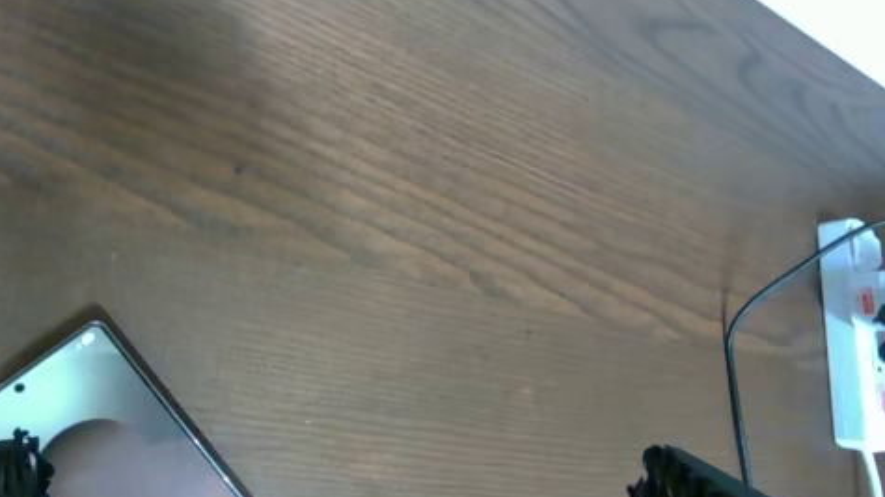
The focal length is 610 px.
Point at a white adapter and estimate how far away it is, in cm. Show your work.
Position in the image: (861, 289)
Endpoints: (864, 231), (881, 450)
Span in the image = sqrt((881 - 864)^2 + (450 - 231)^2) = 220 px
True span: about 19.7 cm
Distance = focal length * true span / span in the image = 610 * 19.7 / 220 = 54.6 cm
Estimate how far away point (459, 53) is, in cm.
38.5
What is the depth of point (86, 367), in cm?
24.4
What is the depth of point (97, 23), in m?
0.277
